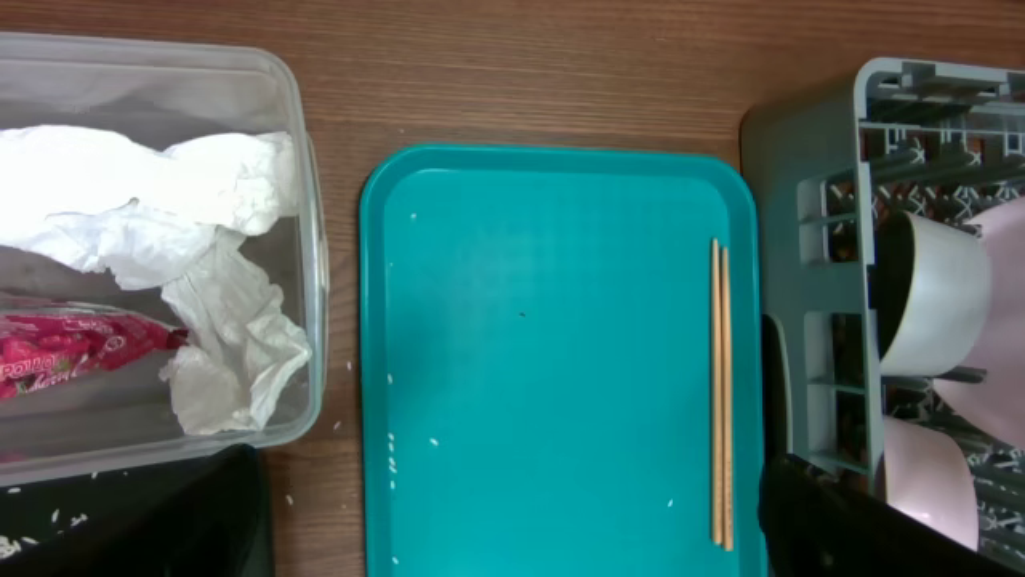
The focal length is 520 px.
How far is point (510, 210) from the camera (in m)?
0.38
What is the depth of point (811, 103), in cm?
37.0
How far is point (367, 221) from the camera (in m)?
0.34
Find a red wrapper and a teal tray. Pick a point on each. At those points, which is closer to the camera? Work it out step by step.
Red wrapper: pixel (66, 338), depth ~ 24.2 cm
Teal tray: pixel (535, 247), depth ~ 38.3 cm
Comparison: 24.2 < 38.3
Closer to the camera: red wrapper
